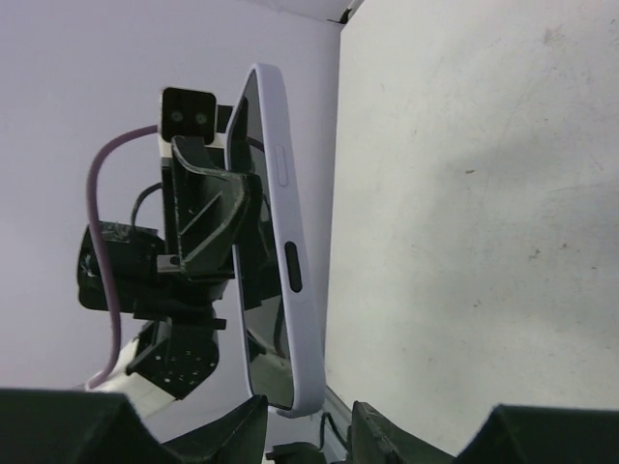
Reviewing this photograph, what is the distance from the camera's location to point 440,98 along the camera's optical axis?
1.308ft

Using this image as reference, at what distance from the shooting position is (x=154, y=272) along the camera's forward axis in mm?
312

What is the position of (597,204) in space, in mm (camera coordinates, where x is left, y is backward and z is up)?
(-187, -243, 17)

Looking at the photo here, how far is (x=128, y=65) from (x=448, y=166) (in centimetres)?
57.7

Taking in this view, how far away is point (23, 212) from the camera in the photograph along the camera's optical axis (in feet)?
2.04

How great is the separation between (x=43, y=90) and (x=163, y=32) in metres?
0.22

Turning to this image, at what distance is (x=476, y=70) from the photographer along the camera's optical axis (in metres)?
0.35

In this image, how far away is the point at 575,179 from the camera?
0.26 metres

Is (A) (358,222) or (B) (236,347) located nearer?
(A) (358,222)

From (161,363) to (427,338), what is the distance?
0.28 metres

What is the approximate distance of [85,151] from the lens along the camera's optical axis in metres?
0.65

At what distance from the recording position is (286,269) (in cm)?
13.4

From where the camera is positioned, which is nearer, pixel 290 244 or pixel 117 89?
pixel 290 244

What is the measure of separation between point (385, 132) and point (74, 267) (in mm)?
558

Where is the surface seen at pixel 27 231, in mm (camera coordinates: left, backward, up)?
(465, -625, -1)

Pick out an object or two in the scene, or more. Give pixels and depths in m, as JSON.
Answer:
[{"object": "phone case", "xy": [282, 242], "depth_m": 0.136}]

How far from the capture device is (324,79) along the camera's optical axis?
76.9 cm

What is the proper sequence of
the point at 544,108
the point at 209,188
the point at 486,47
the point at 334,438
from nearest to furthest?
1. the point at 209,188
2. the point at 544,108
3. the point at 486,47
4. the point at 334,438
